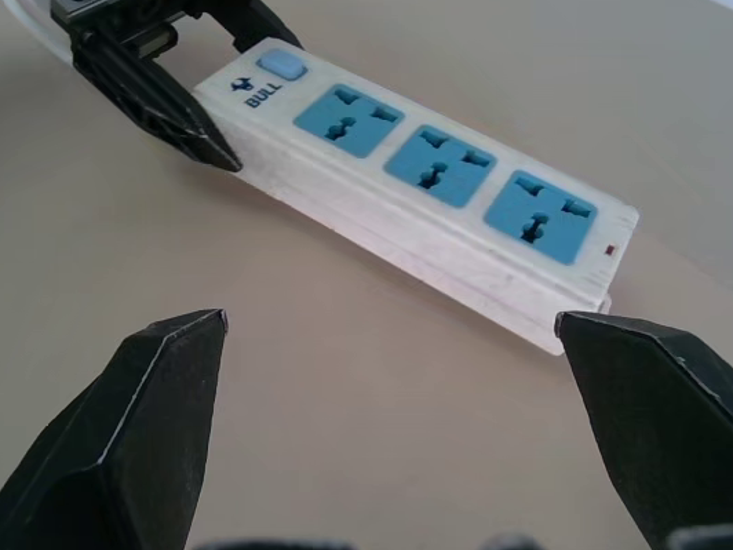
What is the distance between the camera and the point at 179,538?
0.244 feet

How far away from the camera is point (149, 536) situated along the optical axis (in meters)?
0.07

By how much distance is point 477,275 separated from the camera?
0.717 feet

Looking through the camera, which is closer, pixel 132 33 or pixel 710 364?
pixel 710 364

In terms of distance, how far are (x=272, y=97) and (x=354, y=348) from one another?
118 mm

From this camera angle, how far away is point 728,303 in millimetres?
278

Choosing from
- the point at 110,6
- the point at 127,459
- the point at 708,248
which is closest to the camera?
the point at 127,459

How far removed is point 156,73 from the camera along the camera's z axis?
217 millimetres

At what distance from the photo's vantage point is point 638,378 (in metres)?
0.08

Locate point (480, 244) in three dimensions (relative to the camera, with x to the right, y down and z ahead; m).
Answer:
(0.044, -0.012, 0.213)

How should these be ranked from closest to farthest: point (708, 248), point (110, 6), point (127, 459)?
point (127, 459) < point (110, 6) < point (708, 248)

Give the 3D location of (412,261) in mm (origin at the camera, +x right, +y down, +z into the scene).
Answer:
(19, -6, 232)

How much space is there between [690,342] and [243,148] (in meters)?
0.20

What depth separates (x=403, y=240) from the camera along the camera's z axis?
0.23 metres

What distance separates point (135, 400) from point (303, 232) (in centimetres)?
20.4

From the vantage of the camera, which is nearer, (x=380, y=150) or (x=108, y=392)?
(x=108, y=392)

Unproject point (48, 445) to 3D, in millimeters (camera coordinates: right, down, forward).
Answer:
(-36, 19, 59)

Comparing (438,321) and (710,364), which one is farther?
(438,321)

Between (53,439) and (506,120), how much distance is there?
0.32m

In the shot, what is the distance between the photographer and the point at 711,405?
0.216 feet

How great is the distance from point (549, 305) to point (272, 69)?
163 millimetres

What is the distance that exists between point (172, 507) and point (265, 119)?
0.623 feet

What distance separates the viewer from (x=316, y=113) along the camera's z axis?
241mm
